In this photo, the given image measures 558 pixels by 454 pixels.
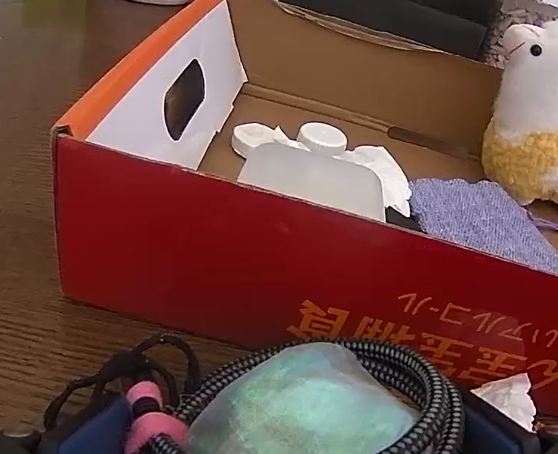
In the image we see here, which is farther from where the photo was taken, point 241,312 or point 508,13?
point 508,13

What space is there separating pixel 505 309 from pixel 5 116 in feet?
0.942

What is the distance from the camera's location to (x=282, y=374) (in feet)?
0.439

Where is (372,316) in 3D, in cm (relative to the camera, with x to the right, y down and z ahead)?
(3.1, 2.9, 18.4)

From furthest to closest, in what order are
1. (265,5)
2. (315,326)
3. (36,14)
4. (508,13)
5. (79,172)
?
(508,13)
(36,14)
(265,5)
(315,326)
(79,172)

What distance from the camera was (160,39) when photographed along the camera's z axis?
24.3 centimetres

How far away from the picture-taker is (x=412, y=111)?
0.376 meters

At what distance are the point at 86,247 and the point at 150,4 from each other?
419 millimetres

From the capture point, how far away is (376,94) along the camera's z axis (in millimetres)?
373

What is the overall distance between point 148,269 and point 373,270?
0.245 ft

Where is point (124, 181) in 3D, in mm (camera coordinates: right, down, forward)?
(-46, -14, 166)

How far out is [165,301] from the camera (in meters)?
0.196

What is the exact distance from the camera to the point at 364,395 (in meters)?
0.127

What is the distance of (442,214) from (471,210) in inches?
0.86

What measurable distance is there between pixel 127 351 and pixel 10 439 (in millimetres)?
105

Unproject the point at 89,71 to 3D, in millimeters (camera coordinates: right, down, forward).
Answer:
(-134, -111, 375)

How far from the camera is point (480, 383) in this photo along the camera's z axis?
0.198 m

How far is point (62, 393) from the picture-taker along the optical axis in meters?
0.171

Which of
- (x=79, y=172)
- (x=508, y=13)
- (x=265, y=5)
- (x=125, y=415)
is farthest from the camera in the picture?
(x=508, y=13)

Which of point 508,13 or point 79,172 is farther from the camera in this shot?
point 508,13

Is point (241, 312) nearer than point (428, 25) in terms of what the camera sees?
Yes

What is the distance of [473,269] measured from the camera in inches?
6.52

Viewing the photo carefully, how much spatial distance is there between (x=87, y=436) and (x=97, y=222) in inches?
3.21
